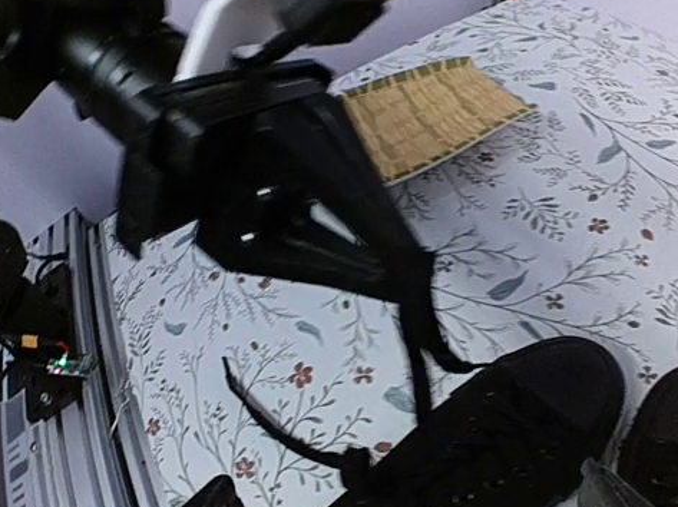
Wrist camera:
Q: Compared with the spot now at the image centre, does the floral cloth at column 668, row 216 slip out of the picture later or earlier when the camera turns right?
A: Later
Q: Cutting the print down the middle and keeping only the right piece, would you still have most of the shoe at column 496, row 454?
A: Yes
